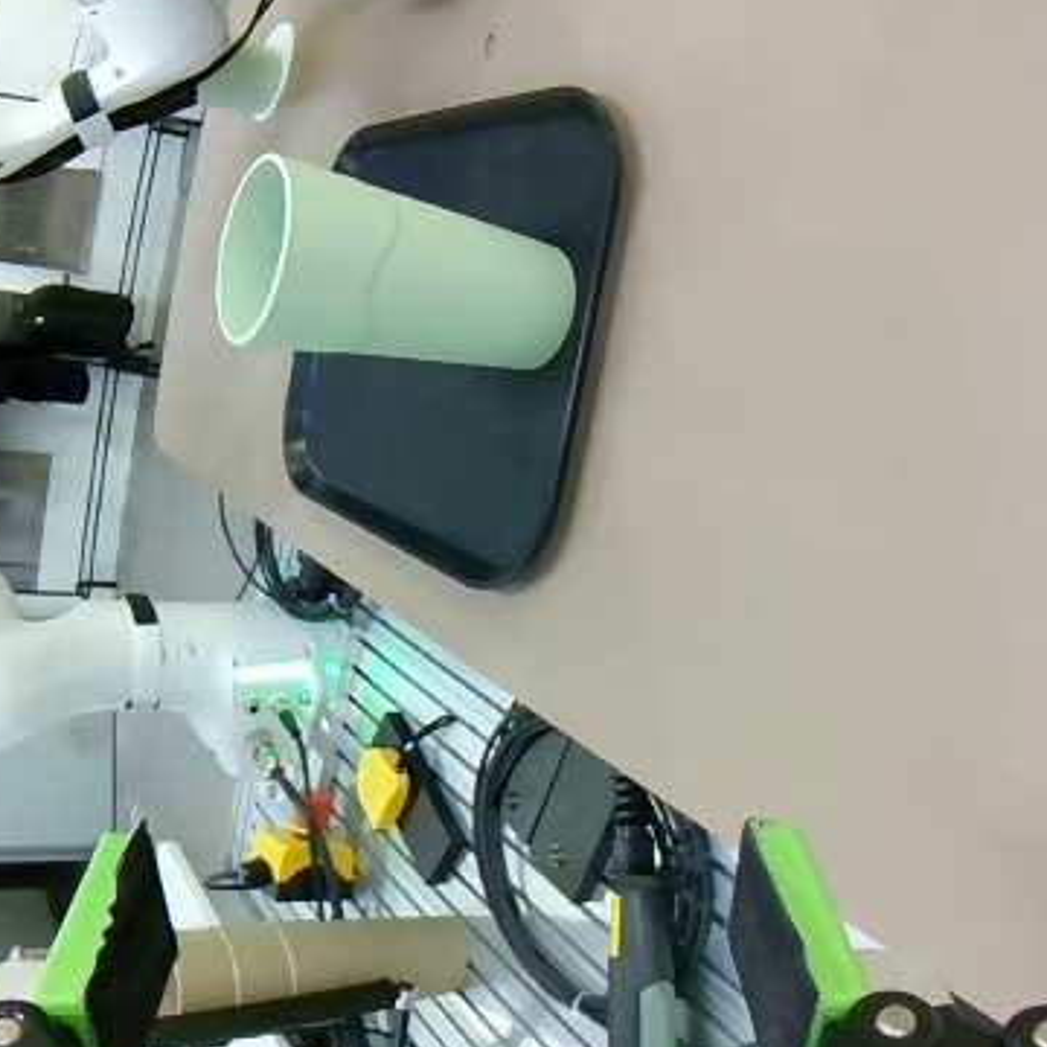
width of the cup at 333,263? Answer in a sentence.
My estimate is 7.3 centimeters.

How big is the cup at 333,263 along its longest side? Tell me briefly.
Around 17.1 centimeters, longest side.

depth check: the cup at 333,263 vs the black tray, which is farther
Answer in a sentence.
The black tray, it's more distant.

